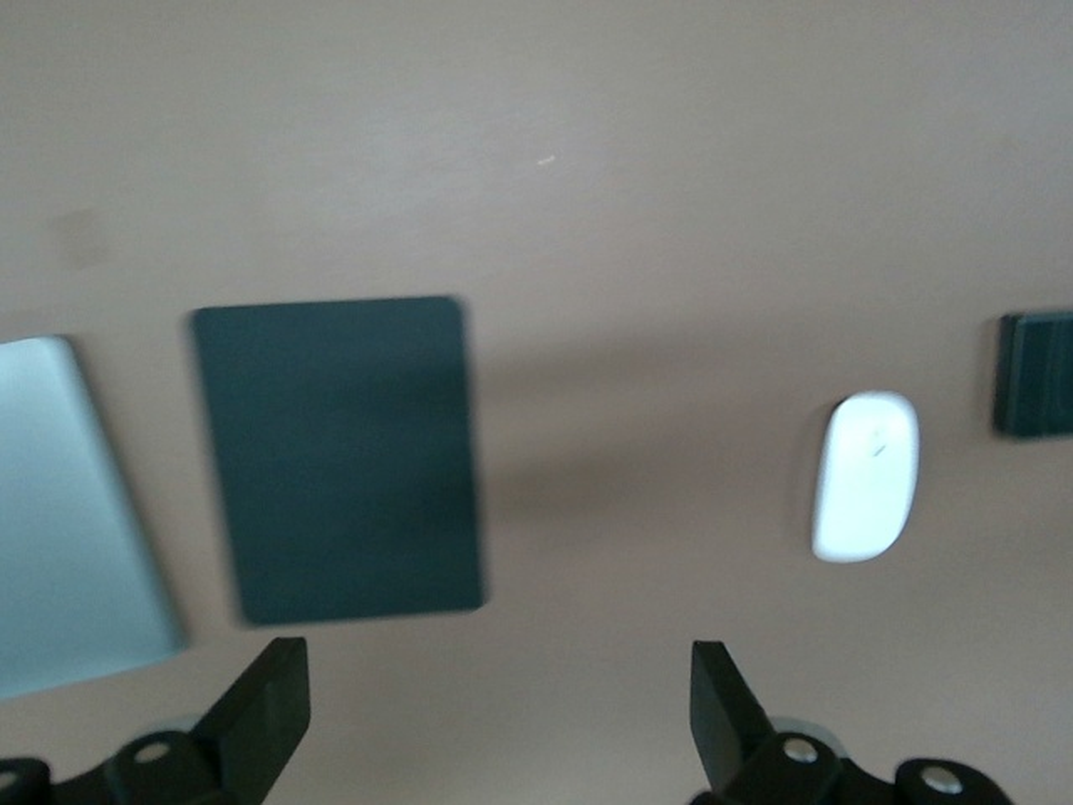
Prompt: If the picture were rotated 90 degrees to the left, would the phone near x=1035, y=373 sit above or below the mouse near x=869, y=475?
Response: above

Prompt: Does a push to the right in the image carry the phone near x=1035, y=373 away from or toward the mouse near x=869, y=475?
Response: away from

